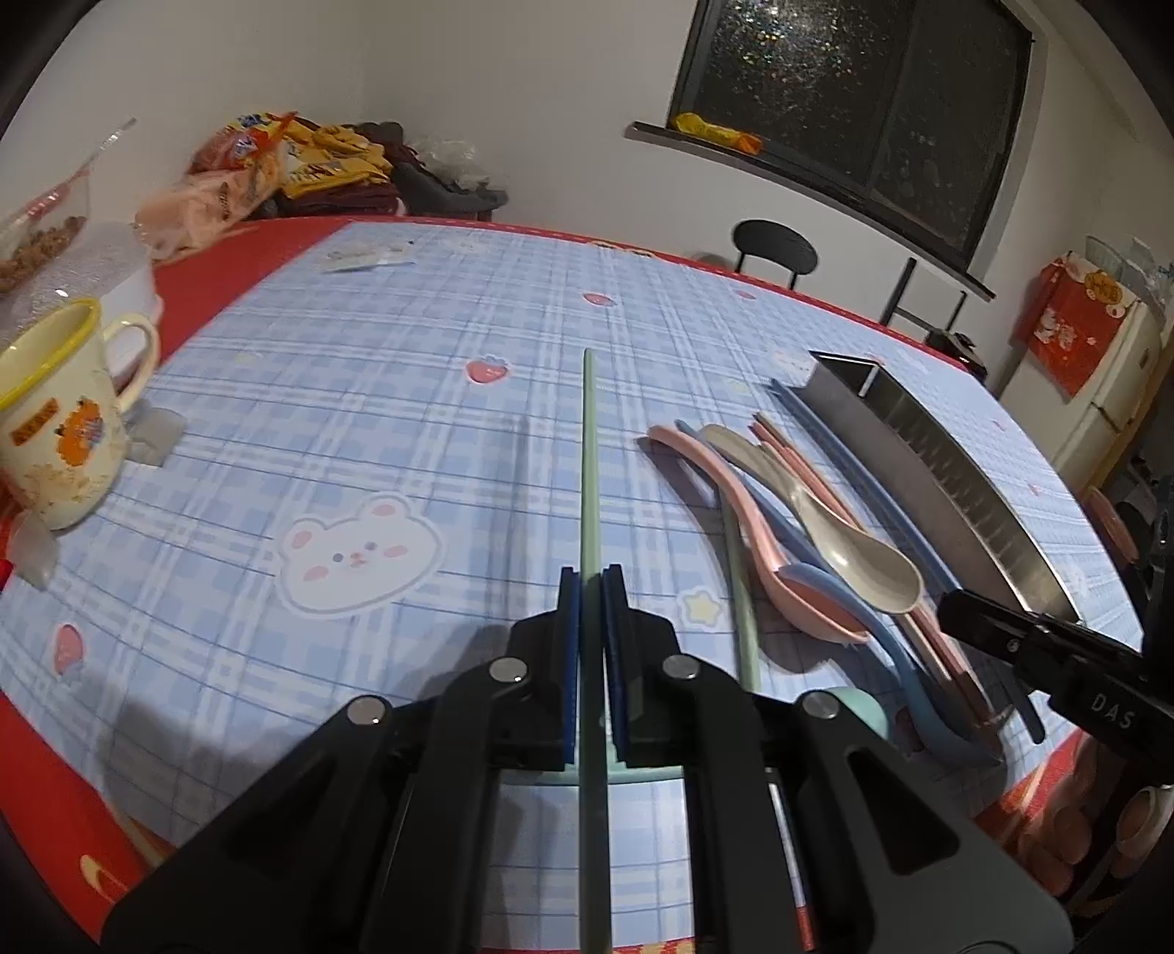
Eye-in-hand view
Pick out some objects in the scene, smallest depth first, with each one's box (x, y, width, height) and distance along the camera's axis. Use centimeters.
pink spoon: [648, 425, 221, 220]; 15.2 cm
beige spoon: [701, 424, 221, 190]; 18.1 cm
metal tray: [798, 352, 281, 270]; 19.2 cm
yellow snack bag: [672, 112, 91, 43]; 93.7 cm
black chair: [732, 219, 87, 71]; 100.1 cm

